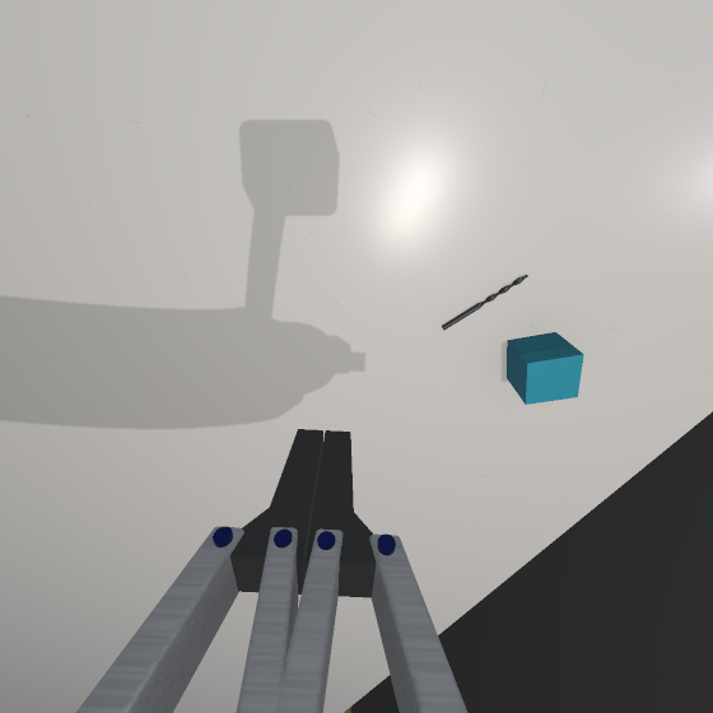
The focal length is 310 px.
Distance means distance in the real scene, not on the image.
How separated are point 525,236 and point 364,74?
116mm

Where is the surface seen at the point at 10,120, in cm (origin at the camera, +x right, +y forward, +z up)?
(-17.6, 16.0, 12.0)

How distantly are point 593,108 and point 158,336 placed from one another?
0.280 metres

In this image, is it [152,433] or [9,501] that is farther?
[9,501]

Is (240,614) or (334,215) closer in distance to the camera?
(334,215)

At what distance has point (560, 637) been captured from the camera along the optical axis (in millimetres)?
617

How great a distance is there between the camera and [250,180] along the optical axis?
0.554ft

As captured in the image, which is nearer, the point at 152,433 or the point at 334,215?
the point at 334,215

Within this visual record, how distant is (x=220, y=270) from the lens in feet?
0.634

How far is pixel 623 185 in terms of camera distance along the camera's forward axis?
0.164 m

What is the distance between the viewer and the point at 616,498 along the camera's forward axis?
0.607 m

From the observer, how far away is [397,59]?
0.470ft

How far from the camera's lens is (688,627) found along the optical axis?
458mm

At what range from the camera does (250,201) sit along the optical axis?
0.174 metres

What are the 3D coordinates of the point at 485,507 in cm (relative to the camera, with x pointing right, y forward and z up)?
(12.1, 29.3, -14.1)

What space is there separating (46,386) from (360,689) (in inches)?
26.06

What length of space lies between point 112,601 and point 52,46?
0.561m
